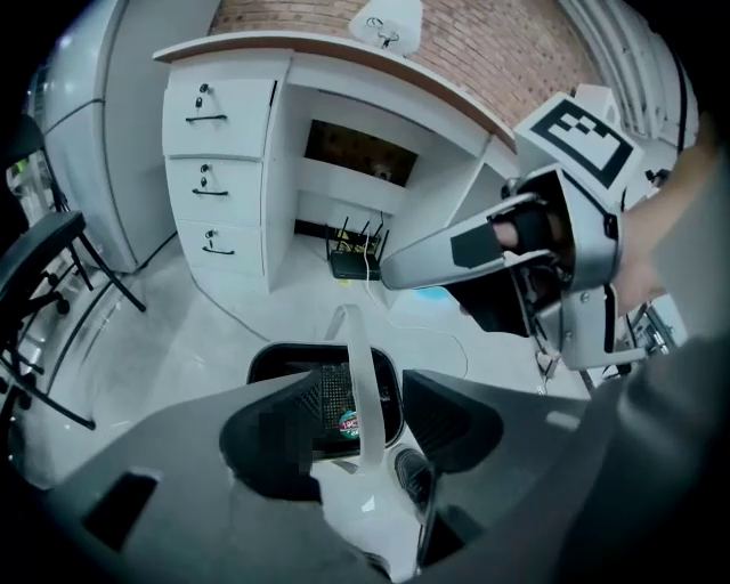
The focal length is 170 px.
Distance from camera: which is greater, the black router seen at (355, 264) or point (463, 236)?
black router seen at (355, 264)
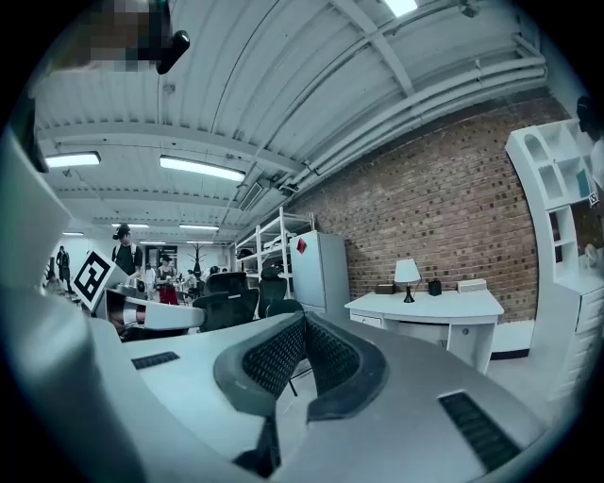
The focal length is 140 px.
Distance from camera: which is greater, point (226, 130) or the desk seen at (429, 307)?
point (226, 130)
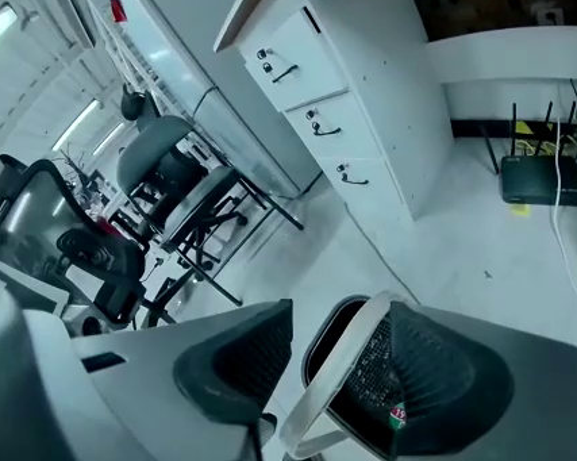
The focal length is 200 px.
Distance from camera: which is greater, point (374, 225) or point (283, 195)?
point (283, 195)
